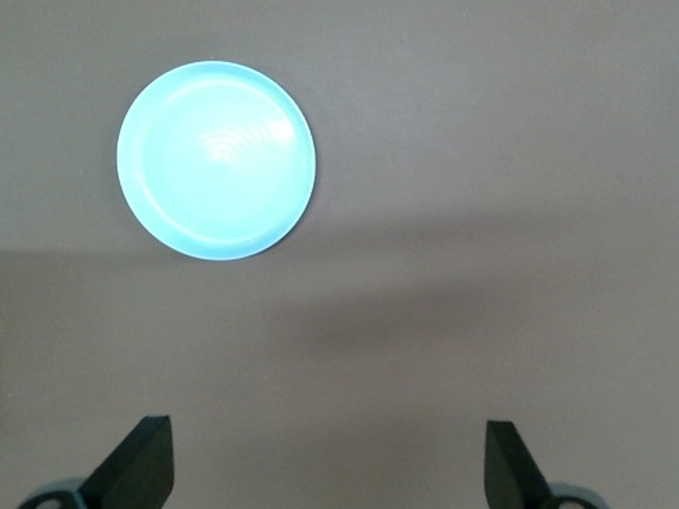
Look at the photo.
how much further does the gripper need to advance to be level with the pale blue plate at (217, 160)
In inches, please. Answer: around 14.3 inches
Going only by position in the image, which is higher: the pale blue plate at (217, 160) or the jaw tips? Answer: the pale blue plate at (217, 160)
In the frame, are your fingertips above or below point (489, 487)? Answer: above
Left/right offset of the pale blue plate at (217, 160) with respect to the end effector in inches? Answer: left 5.2 inches
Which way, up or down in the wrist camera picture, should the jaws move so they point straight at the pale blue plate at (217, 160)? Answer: up
